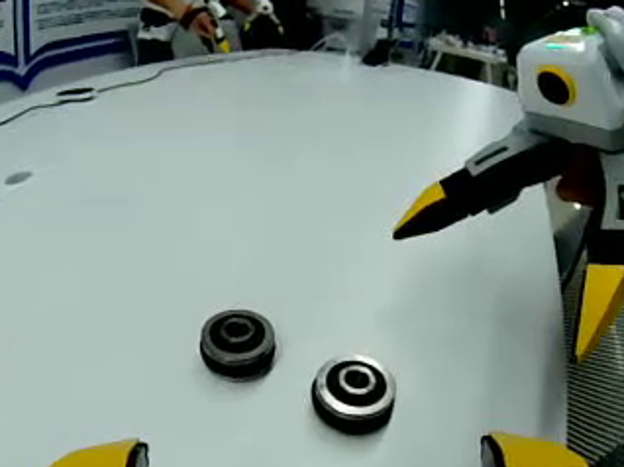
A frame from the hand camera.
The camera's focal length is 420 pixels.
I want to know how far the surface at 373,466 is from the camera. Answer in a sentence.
In camera coordinates, the surface at 373,466 has a depth of 0.18 m.
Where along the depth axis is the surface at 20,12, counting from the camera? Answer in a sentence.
From where the picture was taken, the surface at 20,12 is about 1.57 m away.
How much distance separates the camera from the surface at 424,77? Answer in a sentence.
The estimated depth of the surface at 424,77 from the camera is 1.33 m.
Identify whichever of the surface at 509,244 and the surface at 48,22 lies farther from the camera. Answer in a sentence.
Checking the surface at 509,244 against the surface at 48,22, the farther from the camera turns out to be the surface at 48,22.
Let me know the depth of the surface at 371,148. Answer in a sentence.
Seen from the camera, the surface at 371,148 lies at a depth of 0.58 m.
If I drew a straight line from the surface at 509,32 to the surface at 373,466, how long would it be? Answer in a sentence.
The distance from the surface at 509,32 to the surface at 373,466 is 5.69 m.
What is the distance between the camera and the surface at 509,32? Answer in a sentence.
The distance between the lens and the surface at 509,32 is 4.50 m.
